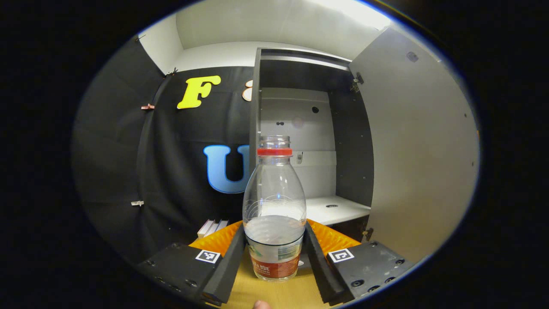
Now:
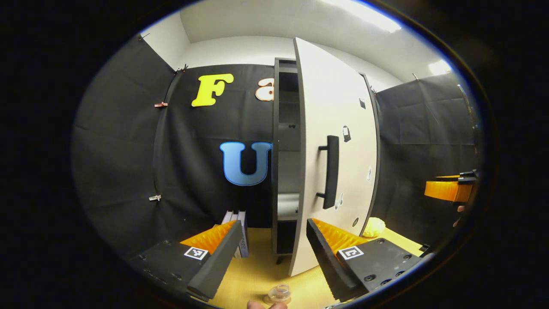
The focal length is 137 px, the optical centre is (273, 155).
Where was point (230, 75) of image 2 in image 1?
[218, 77]
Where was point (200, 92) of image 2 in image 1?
[187, 94]
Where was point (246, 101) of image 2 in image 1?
[233, 103]
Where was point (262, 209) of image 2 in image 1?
hidden
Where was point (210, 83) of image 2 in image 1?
[197, 85]
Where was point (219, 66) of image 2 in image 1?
[207, 69]
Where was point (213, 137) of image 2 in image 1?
[197, 141]
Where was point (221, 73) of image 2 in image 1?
[208, 75]
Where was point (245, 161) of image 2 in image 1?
[231, 165]
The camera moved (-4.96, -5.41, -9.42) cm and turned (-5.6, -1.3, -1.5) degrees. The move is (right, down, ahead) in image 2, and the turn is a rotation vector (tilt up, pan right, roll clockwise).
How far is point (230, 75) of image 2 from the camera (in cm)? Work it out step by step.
Match in image 1: (218, 77)
Lens distortion: too large to triangulate
Estimated depth ≈ 83.8 cm
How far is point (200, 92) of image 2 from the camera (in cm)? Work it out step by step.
Match in image 1: (187, 94)
Lens distortion: too large to triangulate
Estimated depth ≈ 79.1 cm
